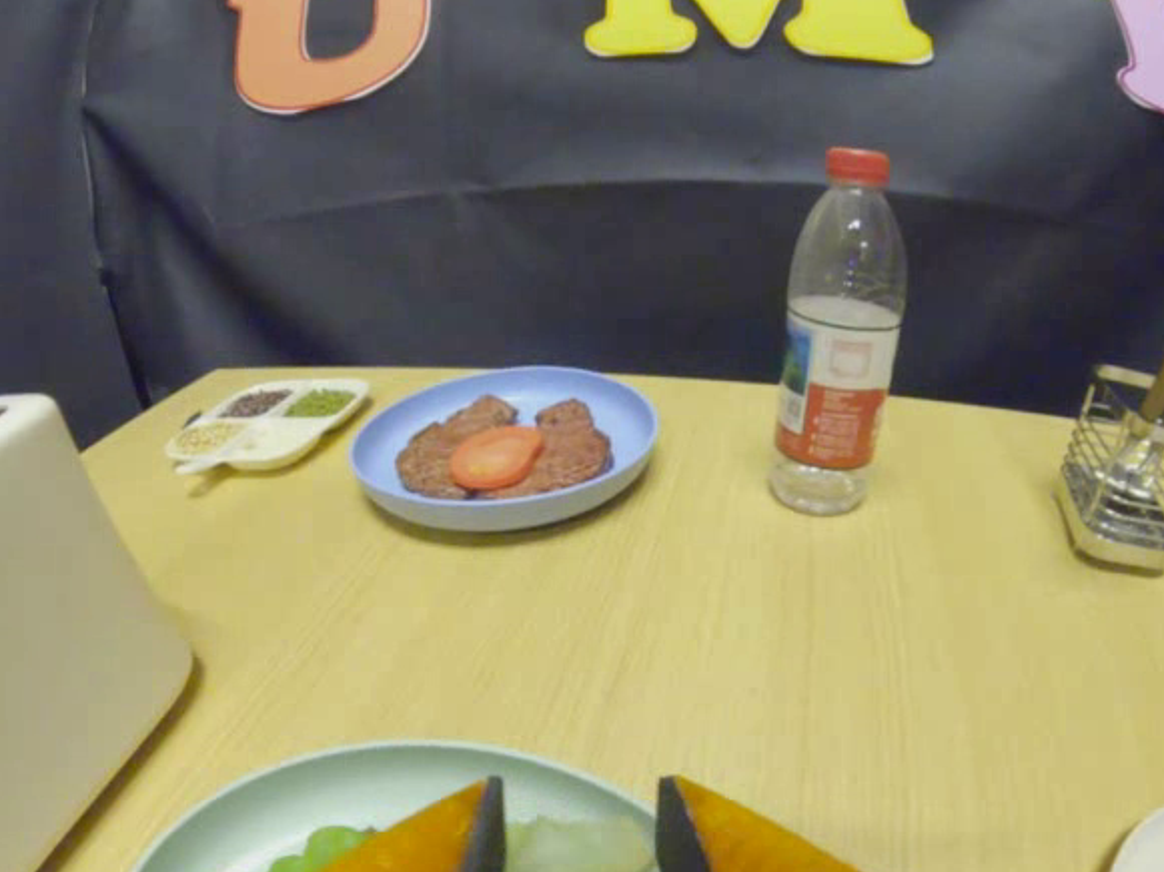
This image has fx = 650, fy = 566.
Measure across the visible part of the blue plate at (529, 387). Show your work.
Physical span ≈ 21.7 cm
Edges: (355, 471), (659, 428)
Apparent span = sqrt((659 - 355)^2 + (471 - 428)^2) = 307 px
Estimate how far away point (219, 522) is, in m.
0.421
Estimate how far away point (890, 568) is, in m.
0.329
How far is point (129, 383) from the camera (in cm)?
83.0
